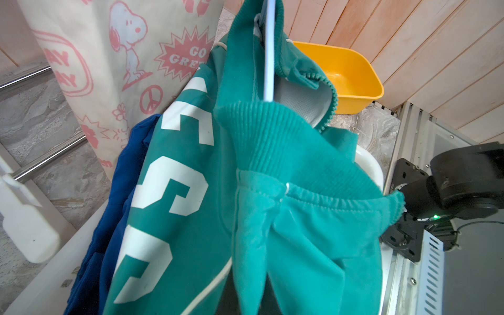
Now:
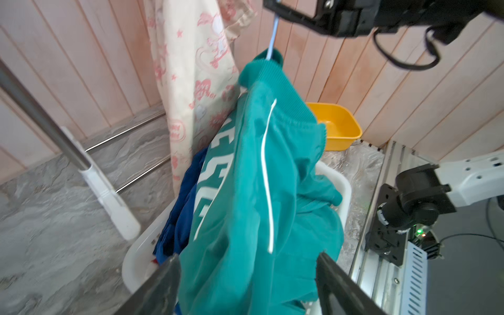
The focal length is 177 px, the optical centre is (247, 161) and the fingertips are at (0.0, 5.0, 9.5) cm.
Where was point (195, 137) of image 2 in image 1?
[127, 88]
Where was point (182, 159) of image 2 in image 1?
[104, 133]
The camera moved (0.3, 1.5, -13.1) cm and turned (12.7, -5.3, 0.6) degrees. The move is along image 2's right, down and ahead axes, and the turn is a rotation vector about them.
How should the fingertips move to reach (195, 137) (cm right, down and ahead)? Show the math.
Same point in image 1: (127, 88)
Lens distortion: small
Corrected for the turn = (127, 88) rotated by (-12.7, 5.3, -0.6) degrees = (155, 134)
Shift in x = 155 − 195 = -40 px
Pixels from centre = 155 − 247 = -92 px
Depth = (focal length × move right − pixels from centre × move ahead) / shift = (177 × 0.3 − (-92) × (-13.1)) / (-40) = (53.1 − 1205.2) / (-40) = -1152.1 / (-40) = 28.8 cm
Right of the camera ≈ -8.5 cm
Down from the camera ≈ -3.6 cm
From the fingertips = (right, down, depth) − fingertips = (-8.5, -3.6, 28.8) − (0.0, 5.0, 9.5) = (-8.5, -8.6, 19.3) cm
Is that point where the fingertips would close? no
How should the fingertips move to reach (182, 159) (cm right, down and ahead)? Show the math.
Same point in image 1: (104, 133)
Lens distortion: small
Corrected for the turn = (104, 133) rotated by (-12.7, 5.3, -0.6) degrees = (130, 174)
Shift in x = 130 − 182 = -52 px
Pixels from centre = 130 − 247 = -117 px
Depth = (focal length × move right − pixels from centre × move ahead) / shift = (177 × 0.3 − (-117) × (-13.1)) / (-52) = (53.1 − 1532.7) / (-52) = -1479.6 / (-52) = 28.5 cm
Right of the camera ≈ -10.6 cm
Down from the camera ≈ -0.2 cm
From the fingertips = (right, down, depth) − fingertips = (-10.6, -0.2, 28.5) − (0.0, 5.0, 9.5) = (-10.6, -5.2, 19.0) cm
Is that point where the fingertips would close? no
